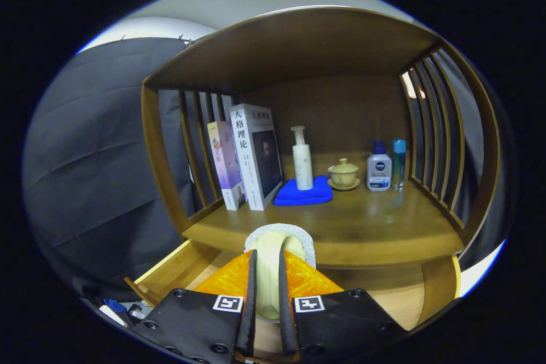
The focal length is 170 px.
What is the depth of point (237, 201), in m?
0.41
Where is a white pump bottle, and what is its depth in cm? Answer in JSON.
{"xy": [301, 158], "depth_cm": 41.0}
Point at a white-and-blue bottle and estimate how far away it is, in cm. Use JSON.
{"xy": [378, 167], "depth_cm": 34.5}
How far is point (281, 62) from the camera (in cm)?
28.6
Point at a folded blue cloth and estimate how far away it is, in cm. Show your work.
Position in the image: (304, 193)
Edges: (276, 195), (330, 188)
Size in the image = sqrt((330 - 276)^2 + (195 - 188)^2) = 54 px
True size: about 12.9 cm
Distance from the camera = focal length * true size / size in the image = 170 * 12.9 / 54 = 40.6 cm
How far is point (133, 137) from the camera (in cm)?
64.1
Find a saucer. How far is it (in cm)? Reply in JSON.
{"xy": [345, 188], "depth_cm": 39.9}
